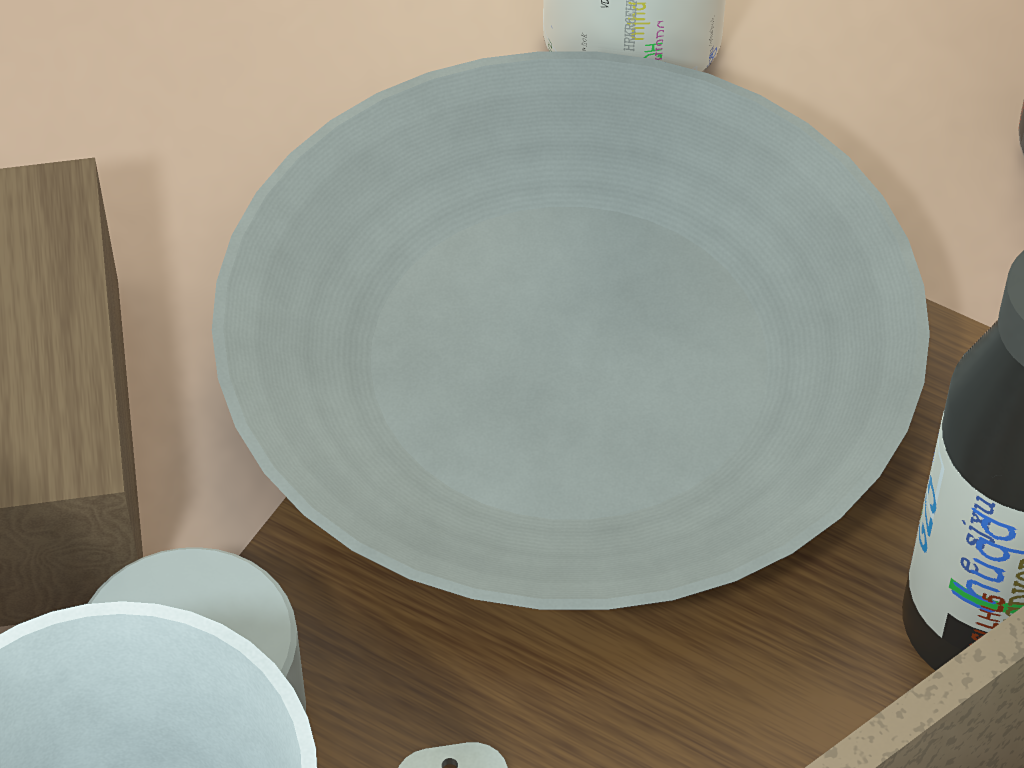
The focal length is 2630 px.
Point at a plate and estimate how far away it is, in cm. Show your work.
Location: (570, 330)
Edge pixels: (212, 321), (928, 339)
Apparent span = sqrt((928 - 212)^2 + (339 - 321)^2) = 716 px
Physical span: about 18.6 cm
Depth = focal length * physical span / apparent span = 2630 * 18.6 / 716 = 68.3 cm
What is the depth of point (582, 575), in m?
0.64
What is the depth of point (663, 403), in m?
0.69
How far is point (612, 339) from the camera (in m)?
0.71
